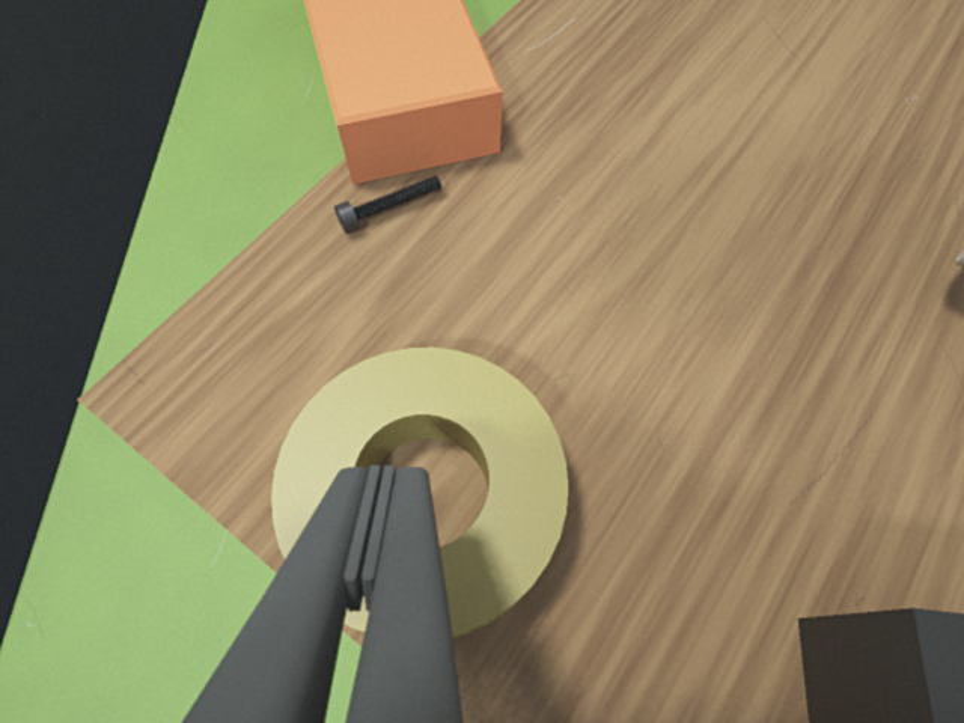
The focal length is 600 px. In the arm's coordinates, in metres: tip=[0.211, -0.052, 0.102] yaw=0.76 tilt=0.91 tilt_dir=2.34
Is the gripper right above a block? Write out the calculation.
Block: pixel (405, 83)
Where the gripper would land if lowered vertically: (410, 527)
Error right in the picture ≈ -0.005 m
Error up in the picture ≈ 0.127 m
Picture right, in the arm's axes = (cos(yaw), sin(yaw)) = (cos(0.76), sin(0.76)) = (0.725, 0.689)
Picture up, in the arm's axes = (-sin(yaw), cos(yaw)) = (-0.689, 0.725)
Move = error right × picture right + error up × picture up = -0.005 × (0.725, 0.689) + 0.127 × (-0.689, 0.725) = (-0.091, 0.089) m
Target = tip + move = (0.211, -0.052) + (-0.091, 0.089) = (0.120, 0.037) m
Distance to move = √((-0.091)² + 0.089²) = 0.127 m
Lined up (within 0.02 m)? 0.127 ≥ 0.02, so no
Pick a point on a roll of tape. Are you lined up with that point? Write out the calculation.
Roll of tape: pixel (461, 417)
Where the gripper would land if lowered vertically: (410, 527)
Error right in the picture ≈ 0.014 m
Error up in the picture ≈ 0.023 m
Picture right, in the arm's axes = (cos(yaw), sin(yaw)) = (cos(0.76), sin(0.76)) = (0.725, 0.689)
Picture up, in the arm's axes = (-sin(yaw), cos(yaw)) = (-0.689, 0.725)
Move = error right × picture right + error up × picture up = 0.014 × (0.725, 0.689) + 0.023 × (-0.689, 0.725) = (-0.006, 0.026) m
Target = tip + move = (0.211, -0.052) + (-0.006, 0.026) = (0.205, -0.026) m
Distance to move = √((-0.006)² + 0.026²) = 0.027 m
Lined up (within 0.02 m)? 0.027 ≥ 0.02, so no
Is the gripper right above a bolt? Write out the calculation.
Bolt: pixel (383, 204)
Where the gripper would land if lowered vertically: (410, 527)
Error right in the picture ≈ -0.012 m
Error up in the picture ≈ 0.099 m
Picture right, in the arm's axes = (cos(yaw), sin(yaw)) = (cos(0.76), sin(0.76)) = (0.725, 0.689)
Picture up, in the arm's axes = (-sin(yaw), cos(yaw)) = (-0.689, 0.725)
Move = error right × picture right + error up × picture up = -0.012 × (0.725, 0.689) + 0.099 × (-0.689, 0.725) = (-0.077, 0.064) m
Target = tip + move = (0.211, -0.052) + (-0.077, 0.064) = (0.134, 0.012) m
Distance to move = √((-0.077)² + 0.064²) = 0.100 m
Lined up (within 0.02 m)? 0.100 ≥ 0.02, so no
